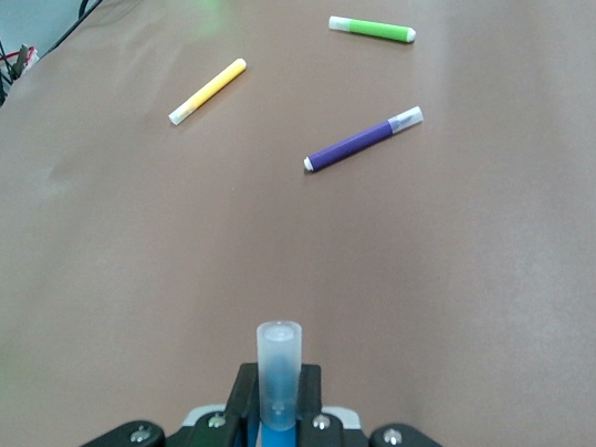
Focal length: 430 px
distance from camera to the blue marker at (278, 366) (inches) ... 5.4
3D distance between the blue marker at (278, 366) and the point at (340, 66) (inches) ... 18.8
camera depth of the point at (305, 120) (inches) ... 19.8
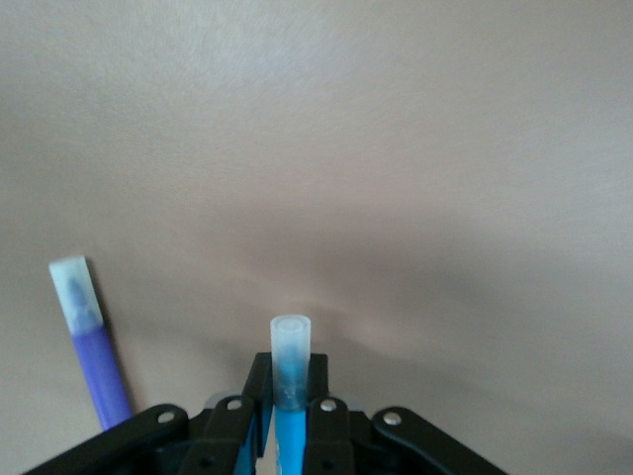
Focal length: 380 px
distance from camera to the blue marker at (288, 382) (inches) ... 5.6
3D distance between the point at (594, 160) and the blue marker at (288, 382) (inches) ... 6.5
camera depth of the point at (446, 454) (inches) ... 3.7
